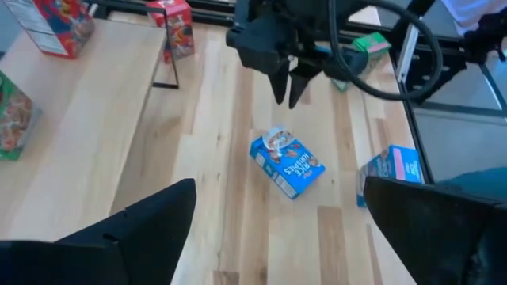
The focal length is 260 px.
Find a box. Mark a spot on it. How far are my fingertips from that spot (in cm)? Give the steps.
Where the fingertips would meet: pixel (280, 190), depth ≈ 11.0 cm
Box: pixel (287, 163), depth ≈ 45.2 cm
Ahead = object depth − fingertip depth = 45.2 − 11.0 = 34.2 cm
Right of the fingertips ≈ 4.4 cm
Down from the fingertips ≈ 1.3 cm
Distance = √(ahead² + right² + down²) = √(34.2² + 4.4² + 1.3²) = 34.5 cm
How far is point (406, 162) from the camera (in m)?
0.393
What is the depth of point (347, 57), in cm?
28.4
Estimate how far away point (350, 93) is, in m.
0.616
